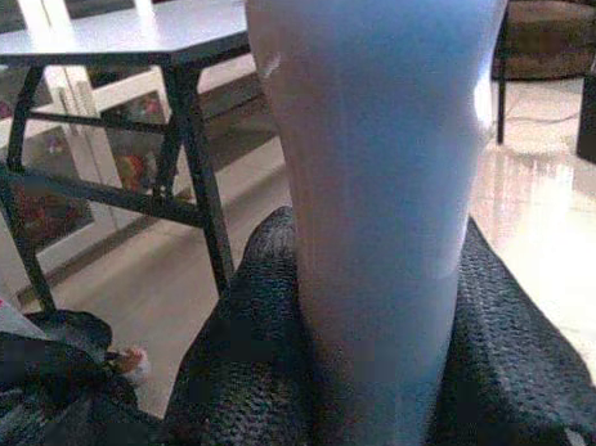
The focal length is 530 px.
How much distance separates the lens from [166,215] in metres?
0.736

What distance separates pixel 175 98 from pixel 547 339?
59.8cm

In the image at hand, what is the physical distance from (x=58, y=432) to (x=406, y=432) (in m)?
0.780

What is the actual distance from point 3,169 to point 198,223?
1.528 feet

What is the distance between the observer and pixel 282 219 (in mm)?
82

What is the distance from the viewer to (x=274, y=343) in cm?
6.5

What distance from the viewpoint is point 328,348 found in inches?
2.50

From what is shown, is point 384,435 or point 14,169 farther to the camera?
point 14,169

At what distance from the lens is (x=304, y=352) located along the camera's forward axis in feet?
0.220

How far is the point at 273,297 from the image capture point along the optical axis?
6.8cm

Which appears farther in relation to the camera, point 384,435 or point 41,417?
point 41,417

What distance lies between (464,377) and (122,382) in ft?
3.305

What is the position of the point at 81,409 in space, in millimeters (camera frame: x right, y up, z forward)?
(-303, -262, 762)

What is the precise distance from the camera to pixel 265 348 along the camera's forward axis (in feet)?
0.209

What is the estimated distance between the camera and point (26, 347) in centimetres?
77.8

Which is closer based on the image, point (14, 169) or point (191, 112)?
point (191, 112)

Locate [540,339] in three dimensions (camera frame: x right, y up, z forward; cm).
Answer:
(2.9, -1.4, 6.2)

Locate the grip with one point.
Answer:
[385, 147]
